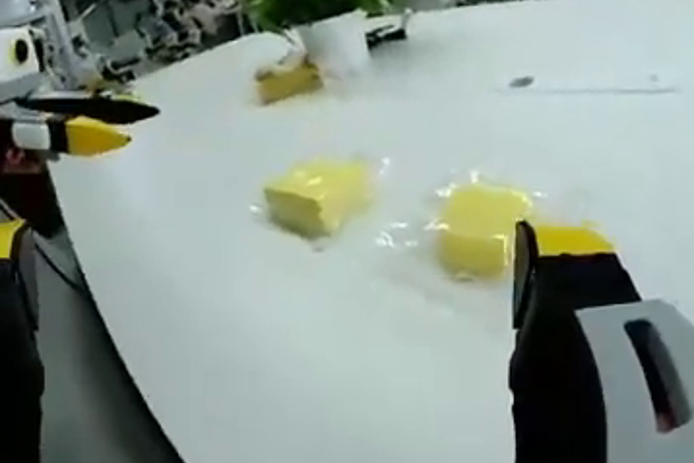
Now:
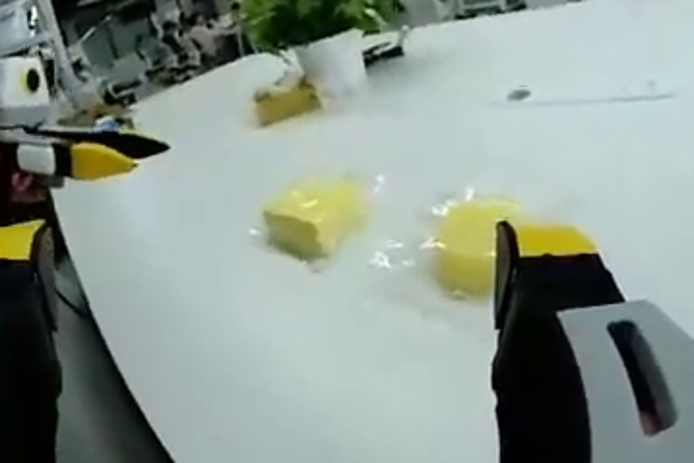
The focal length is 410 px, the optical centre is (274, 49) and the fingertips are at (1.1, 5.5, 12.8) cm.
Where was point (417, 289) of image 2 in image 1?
[421, 271]
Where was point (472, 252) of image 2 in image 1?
[476, 235]
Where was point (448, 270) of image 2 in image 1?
[452, 252]
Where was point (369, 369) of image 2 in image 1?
[372, 351]
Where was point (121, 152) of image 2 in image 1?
[116, 127]
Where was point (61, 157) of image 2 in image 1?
[55, 134]
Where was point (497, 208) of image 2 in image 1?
[504, 195]
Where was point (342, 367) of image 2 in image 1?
[345, 348]
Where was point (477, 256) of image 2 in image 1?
[482, 238]
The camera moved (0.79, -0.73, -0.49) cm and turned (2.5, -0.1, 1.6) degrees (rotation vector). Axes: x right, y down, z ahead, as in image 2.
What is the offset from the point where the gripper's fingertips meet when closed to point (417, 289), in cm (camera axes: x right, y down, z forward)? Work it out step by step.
Match in image 1: (421, 271)
Lens distortion: large, but it mostly cancels out here
Without the rotation = (421, 271) rotated by (-2.5, 0.1, -1.6) degrees = (432, 290)
Disparity in x = 432 - 417 = 15 px
Pixels from centre = 432 - 274 = 158 px
Depth = (focal length * move right - pixels from centre * move ahead) / disparity = (410 * 0.79 - 158 * (-0.49)) / 15 = (323.9 - (-77.42)) / 15 = 401.32 / 15 = 26.8 cm
Right of the camera ≈ 11.2 cm
Down from the camera ≈ 18.9 cm
Offset = (right, down, depth) - fingertips = (11.2, 18.9, 26.8) - (1.1, 5.5, 12.8) = (10.1, 13.4, 14.0) cm
Between the fingers? no
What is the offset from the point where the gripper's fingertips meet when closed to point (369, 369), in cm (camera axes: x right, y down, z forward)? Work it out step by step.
Match in image 1: (372, 351)
Lens distortion: too large to triangulate
Depth ≈ 20.5 cm
Right of the camera ≈ 6.3 cm
Down from the camera ≈ 21.2 cm
Offset = (right, down, depth) - fingertips = (6.3, 21.2, 20.5) - (1.1, 5.5, 12.8) = (5.2, 15.7, 7.7) cm
Between the fingers? no
